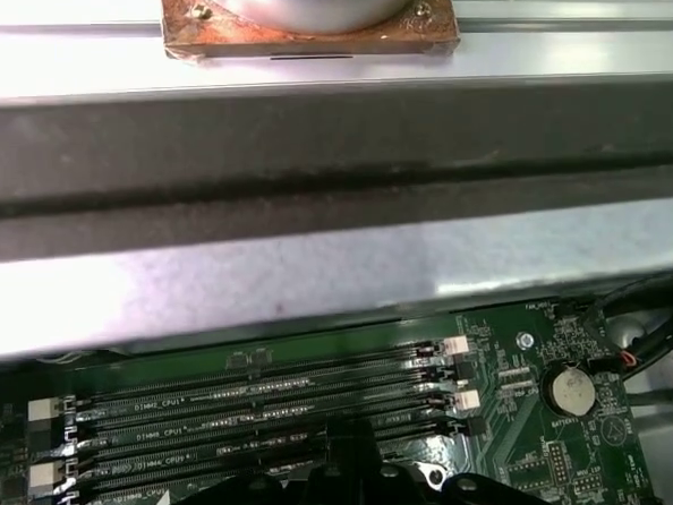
[request] the depth at the point at (528,454)? Give it in m. Reply in plain English.
[reply] Roughly 0.185 metres from the viewpoint.
[request] How much larger is the depth of the point at (665,455) than that of the point at (110,359)? Give it in m. Reply in plain English.
[reply] The point at (665,455) is 0.049 metres farther back.
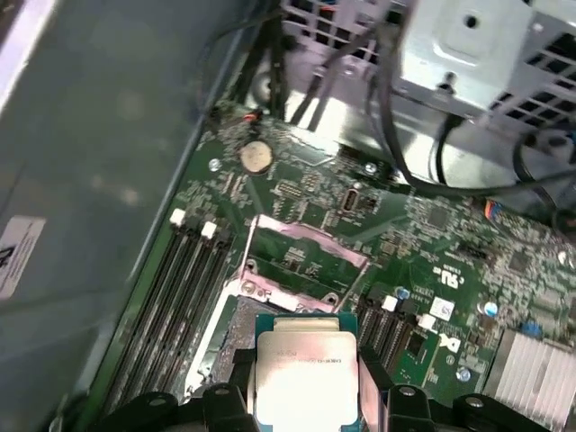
[request] the depth at the point at (144,42)? Give it in m. Reply in plain English.
[reply] Roughly 0.141 metres from the viewpoint.
